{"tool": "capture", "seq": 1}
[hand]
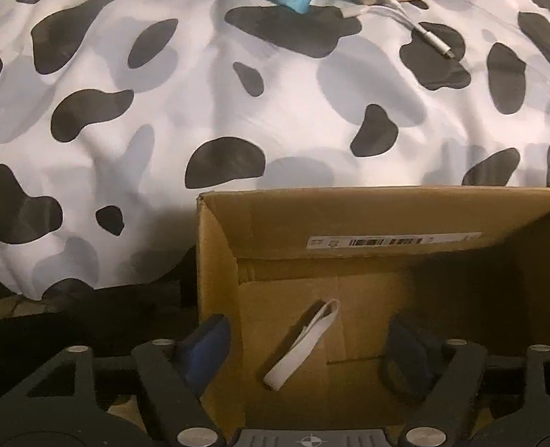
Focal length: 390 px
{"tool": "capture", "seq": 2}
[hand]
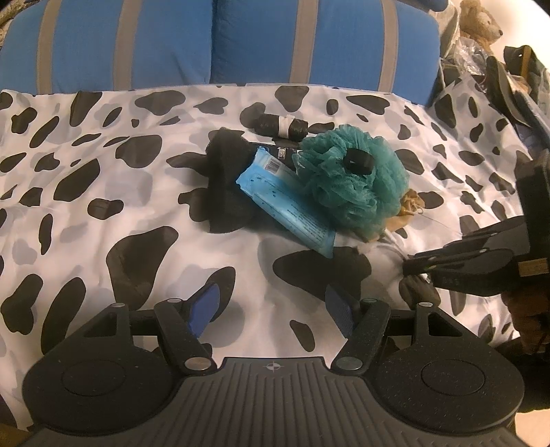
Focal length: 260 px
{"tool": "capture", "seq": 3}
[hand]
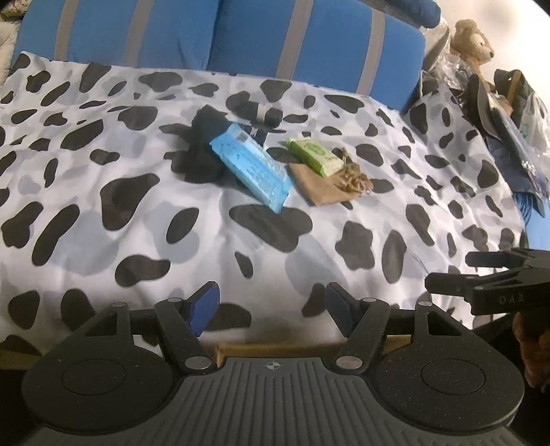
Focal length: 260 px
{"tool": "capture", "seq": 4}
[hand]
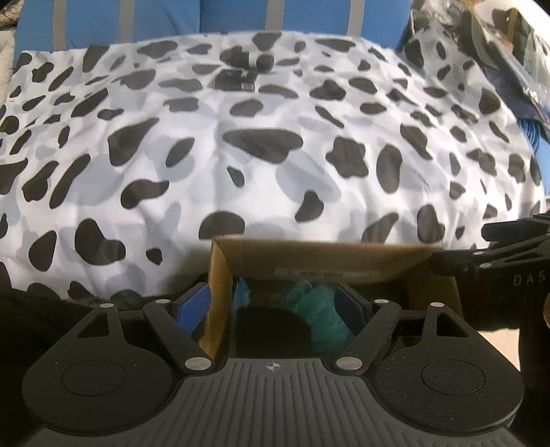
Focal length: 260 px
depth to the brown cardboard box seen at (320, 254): 25 centimetres
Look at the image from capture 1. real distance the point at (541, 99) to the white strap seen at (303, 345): 30 centimetres
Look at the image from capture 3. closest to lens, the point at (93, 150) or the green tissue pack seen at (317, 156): the point at (93, 150)
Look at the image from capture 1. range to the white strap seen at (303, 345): 31 centimetres
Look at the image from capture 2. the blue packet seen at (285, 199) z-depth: 26 centimetres
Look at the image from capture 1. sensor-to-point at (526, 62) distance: 27 centimetres
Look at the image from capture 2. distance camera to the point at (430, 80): 51 centimetres
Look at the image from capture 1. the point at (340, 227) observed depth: 23 centimetres
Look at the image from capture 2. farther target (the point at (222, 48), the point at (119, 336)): the point at (222, 48)
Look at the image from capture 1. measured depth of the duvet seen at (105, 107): 23 centimetres
